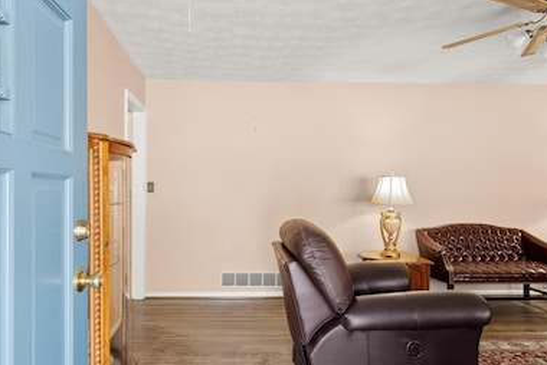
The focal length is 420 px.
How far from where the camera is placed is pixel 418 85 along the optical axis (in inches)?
197

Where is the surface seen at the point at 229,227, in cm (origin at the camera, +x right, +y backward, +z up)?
(-50, -473, -51)

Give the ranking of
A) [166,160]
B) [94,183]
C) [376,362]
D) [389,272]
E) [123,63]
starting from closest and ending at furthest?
[94,183] → [376,362] → [389,272] → [123,63] → [166,160]

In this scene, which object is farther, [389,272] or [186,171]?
[186,171]

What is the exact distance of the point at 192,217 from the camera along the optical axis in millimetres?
4687

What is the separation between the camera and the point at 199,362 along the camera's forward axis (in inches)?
112

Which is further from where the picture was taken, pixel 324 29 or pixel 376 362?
pixel 324 29

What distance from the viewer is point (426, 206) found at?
16.3 feet

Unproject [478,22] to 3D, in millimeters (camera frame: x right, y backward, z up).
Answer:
(1503, -3274, 1186)

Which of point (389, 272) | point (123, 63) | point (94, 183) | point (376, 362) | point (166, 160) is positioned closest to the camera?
point (94, 183)

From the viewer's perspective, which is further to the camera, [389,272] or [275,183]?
[275,183]

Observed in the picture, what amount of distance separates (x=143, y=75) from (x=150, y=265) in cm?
206

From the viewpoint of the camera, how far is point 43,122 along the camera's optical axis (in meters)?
0.89

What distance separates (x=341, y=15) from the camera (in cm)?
307

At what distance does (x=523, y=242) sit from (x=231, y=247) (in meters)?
3.14

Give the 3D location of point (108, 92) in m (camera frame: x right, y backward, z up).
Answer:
(-1.26, -3.15, 0.68)

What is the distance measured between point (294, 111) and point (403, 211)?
5.56 ft

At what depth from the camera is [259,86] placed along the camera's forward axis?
4787 millimetres

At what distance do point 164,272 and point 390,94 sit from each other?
128 inches

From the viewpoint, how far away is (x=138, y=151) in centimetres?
453

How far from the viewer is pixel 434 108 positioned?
5022 millimetres

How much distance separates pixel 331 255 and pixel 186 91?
10.5 ft

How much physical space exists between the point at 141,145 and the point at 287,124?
164cm
